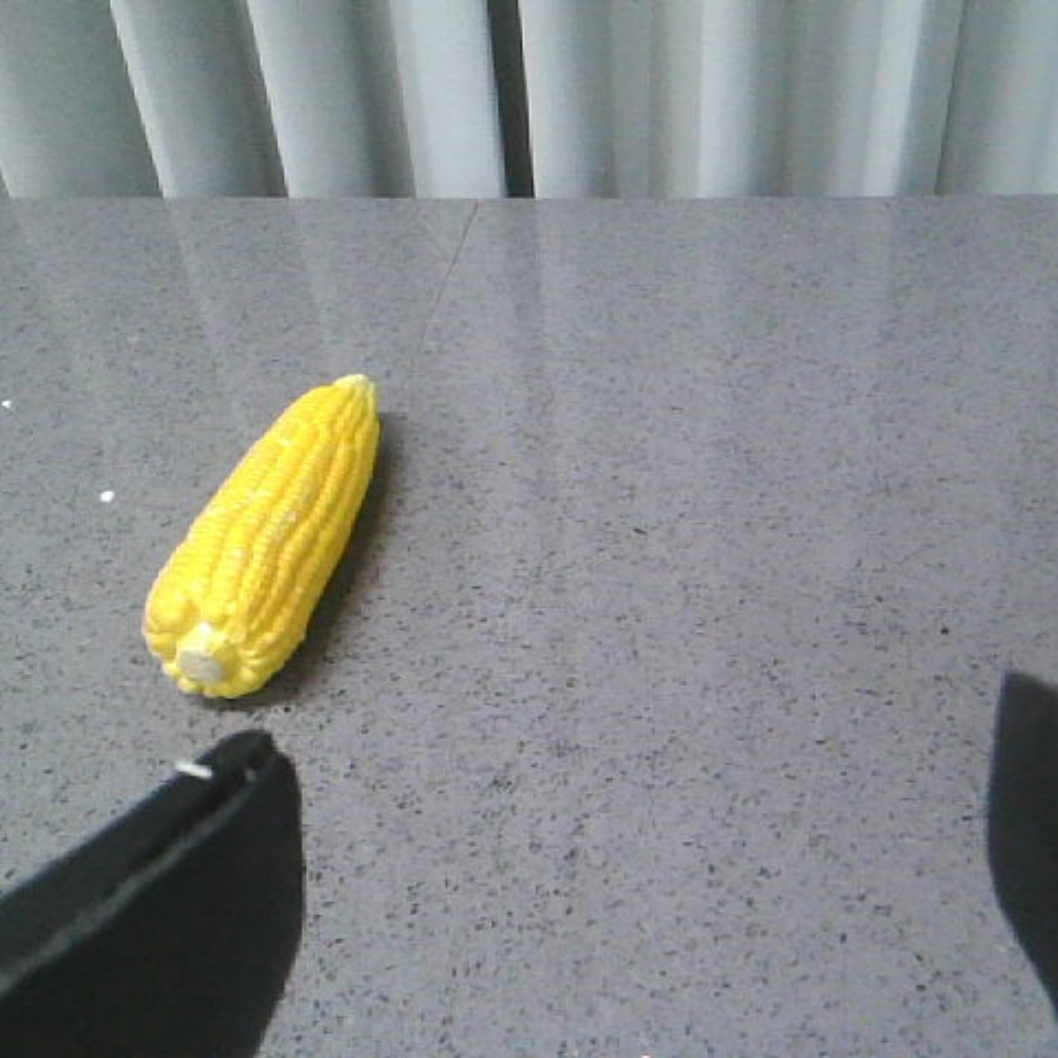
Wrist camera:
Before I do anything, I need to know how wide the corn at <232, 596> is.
roughly 4.8 cm
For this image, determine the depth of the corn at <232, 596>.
roughly 35.1 cm
